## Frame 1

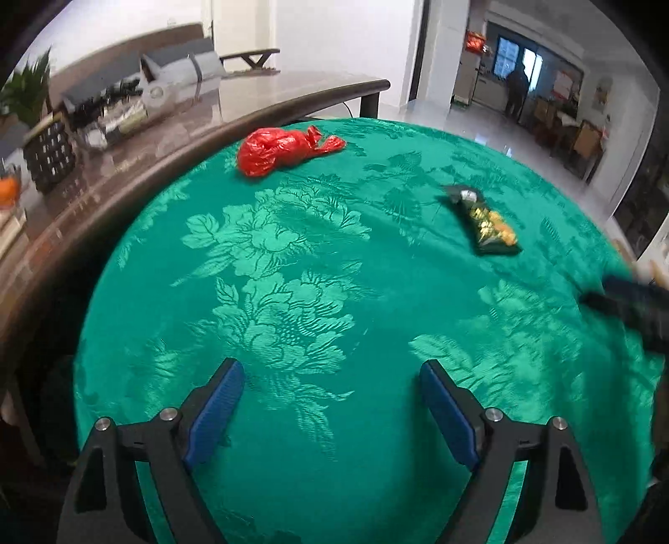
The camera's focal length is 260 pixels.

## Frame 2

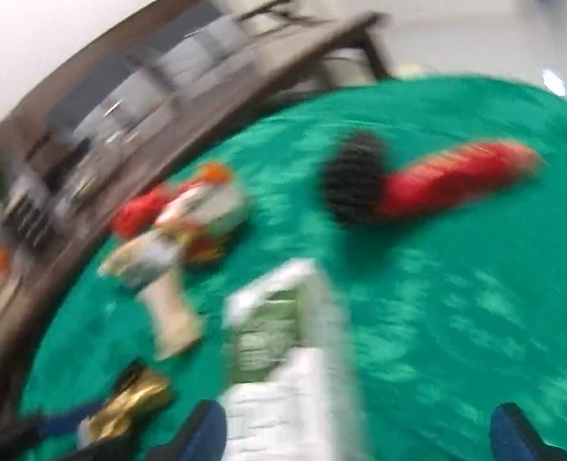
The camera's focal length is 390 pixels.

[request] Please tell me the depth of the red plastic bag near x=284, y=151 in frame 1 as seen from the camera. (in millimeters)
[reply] 211
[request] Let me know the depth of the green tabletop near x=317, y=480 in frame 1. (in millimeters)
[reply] 85
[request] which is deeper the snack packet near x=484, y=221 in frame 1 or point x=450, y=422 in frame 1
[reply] snack packet near x=484, y=221 in frame 1
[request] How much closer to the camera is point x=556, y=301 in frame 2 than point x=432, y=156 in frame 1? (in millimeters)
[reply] 127
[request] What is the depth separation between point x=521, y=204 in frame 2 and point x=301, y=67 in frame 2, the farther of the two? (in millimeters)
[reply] 524
